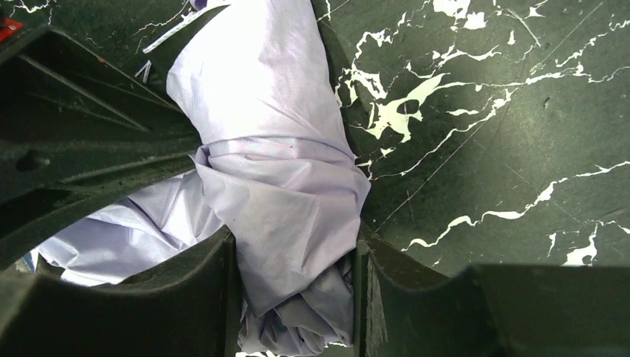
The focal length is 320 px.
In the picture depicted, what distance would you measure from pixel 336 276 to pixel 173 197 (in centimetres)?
10.1

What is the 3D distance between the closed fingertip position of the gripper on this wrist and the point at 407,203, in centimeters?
5.4

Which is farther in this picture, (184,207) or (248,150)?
(184,207)

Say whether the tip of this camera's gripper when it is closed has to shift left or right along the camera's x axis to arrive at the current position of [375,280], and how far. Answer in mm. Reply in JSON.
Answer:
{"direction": "right", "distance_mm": 23}

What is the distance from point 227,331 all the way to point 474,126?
12.5 centimetres

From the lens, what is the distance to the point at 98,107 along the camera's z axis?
0.427 feet

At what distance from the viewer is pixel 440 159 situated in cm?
14.7

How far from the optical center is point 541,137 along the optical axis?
0.131 metres

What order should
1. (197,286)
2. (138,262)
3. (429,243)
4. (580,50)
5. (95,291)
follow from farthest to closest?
(138,262), (429,243), (580,50), (197,286), (95,291)

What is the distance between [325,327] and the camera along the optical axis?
12.8 centimetres

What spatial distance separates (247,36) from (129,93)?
65 mm

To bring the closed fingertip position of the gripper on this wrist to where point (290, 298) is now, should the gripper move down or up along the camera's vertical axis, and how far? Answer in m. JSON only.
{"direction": "down", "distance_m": 0.027}

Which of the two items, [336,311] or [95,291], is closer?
[95,291]

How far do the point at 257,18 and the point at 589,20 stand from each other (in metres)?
0.123

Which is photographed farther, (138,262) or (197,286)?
(138,262)

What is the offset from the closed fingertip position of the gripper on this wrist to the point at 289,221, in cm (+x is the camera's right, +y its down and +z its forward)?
(-0.2, -0.3, -3.3)

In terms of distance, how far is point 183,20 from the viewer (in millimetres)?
170

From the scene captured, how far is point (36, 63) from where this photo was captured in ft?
0.389

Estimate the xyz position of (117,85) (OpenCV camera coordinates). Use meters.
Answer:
(-0.091, -0.044, 0.146)

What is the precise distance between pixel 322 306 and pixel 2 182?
0.361 ft

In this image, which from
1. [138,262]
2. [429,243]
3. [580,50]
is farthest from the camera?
[138,262]

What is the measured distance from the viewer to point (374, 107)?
150mm

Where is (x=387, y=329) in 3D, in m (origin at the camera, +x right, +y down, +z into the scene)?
(0.015, 0.031, 0.068)

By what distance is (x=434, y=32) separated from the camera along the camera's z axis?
0.134 meters

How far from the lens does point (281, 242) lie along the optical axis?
0.116 meters

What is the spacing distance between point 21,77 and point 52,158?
0.039m

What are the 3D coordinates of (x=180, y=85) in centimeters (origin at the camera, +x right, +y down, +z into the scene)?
(-5.9, -4.2, 14.1)
